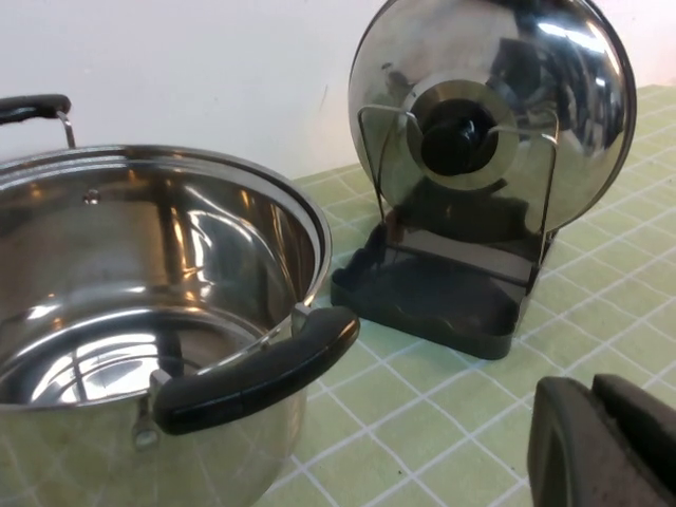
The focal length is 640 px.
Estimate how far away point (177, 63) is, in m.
0.55
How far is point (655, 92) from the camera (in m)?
0.91
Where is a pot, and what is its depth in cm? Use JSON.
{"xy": [165, 343], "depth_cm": 46.7}
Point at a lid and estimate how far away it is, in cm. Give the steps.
Position in the image: (472, 66)
Edge pixels: (351, 121), (634, 121)
Span in the image = 634 - 351 = 283 px
Physical span: about 21.8 cm
Distance from the camera = focal length * physical span / span in the image = 640 * 21.8 / 283 = 49.3 cm
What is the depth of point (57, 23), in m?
0.47
